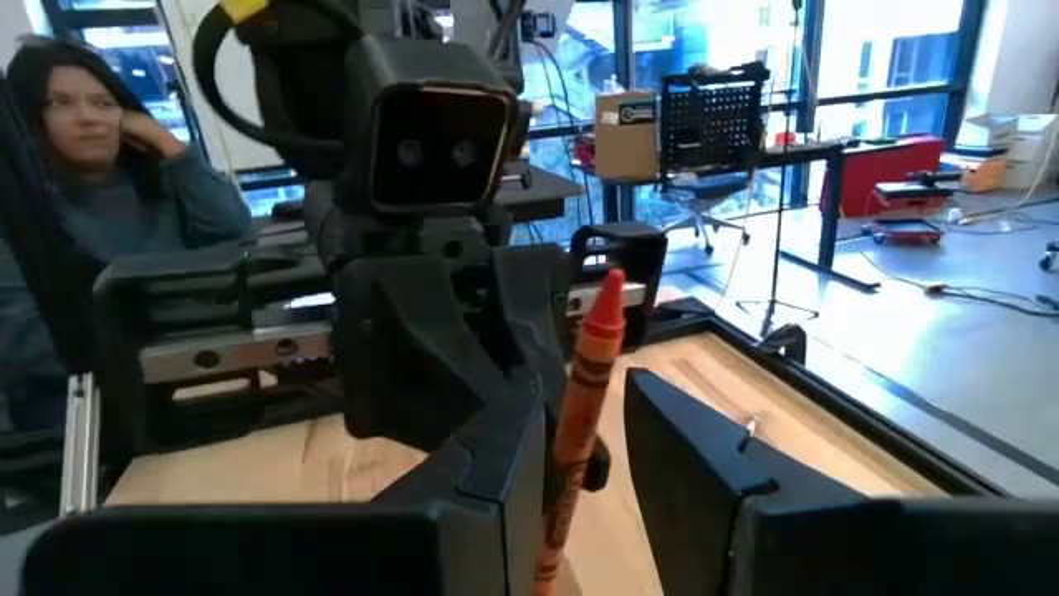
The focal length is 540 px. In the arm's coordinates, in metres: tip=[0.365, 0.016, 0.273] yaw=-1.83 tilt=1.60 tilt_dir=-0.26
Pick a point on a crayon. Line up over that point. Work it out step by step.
Crayon: at (598, 348)
Going straight down, the gripper lands at: (592, 388)
Error right in the image ≈ 0.001 m
Error up in the image ≈ -0.005 m (measured in the arm's xy plane; from this camera angle, the point appears above the landing spot)
Image right, in the arm's axes = (cos(yaw), sin(yaw)) = (cos(-1.83), sin(-1.83)) = (-0.256, -0.967)
Image up, in the arm's axes = (-sin(yaw), cos(yaw)) = (0.967, -0.256)
Move = error right · image right + error up · image up = 0.001 · (-0.256, -0.967) + (-0.005) · (0.967, -0.256) = (-0.005, 0.000) m
Goal = tip + move = (0.365, 0.016) + (-0.005, 0.000) = (0.360, 0.016) m
Length of the move = √((-0.005)² + 0.000²) = 0.005 m
Lined up before moving (within 0.02 m)? 0.005 < 0.02, so yes
